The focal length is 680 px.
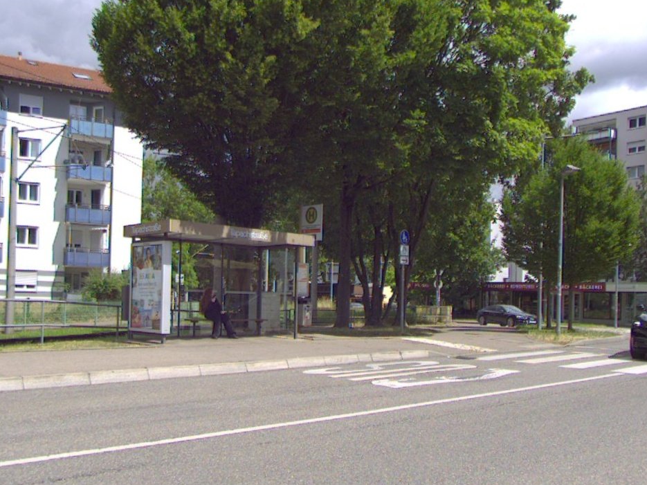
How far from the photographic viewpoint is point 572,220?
1057 inches

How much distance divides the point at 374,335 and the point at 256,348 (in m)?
5.51

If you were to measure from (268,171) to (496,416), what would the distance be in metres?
10.5

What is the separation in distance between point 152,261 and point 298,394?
6.44 meters

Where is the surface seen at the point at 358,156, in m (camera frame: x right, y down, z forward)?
(0.86, -2.20, 18.58)

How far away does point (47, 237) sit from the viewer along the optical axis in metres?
42.3

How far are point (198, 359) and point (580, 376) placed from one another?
251 inches

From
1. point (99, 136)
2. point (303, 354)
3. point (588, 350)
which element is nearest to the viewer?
point (303, 354)

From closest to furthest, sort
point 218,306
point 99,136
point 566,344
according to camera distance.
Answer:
point 218,306, point 566,344, point 99,136

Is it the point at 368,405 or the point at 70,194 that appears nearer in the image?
the point at 368,405

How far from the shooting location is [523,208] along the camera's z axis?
90.0 feet

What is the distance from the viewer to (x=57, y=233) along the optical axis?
140 feet

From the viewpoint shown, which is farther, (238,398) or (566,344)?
(566,344)

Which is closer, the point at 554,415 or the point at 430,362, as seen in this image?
the point at 554,415

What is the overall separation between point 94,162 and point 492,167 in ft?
96.2

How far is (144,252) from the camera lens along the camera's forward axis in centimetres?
1430

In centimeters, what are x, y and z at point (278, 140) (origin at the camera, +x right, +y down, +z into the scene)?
(-111, -233, 1644)

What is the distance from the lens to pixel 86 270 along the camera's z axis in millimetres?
44263

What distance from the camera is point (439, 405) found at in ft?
28.1

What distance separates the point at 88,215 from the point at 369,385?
3633cm

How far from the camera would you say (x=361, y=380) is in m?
10.4

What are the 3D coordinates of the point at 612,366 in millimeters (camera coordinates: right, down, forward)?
(5422, 2292, 13670)

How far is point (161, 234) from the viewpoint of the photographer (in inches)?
549
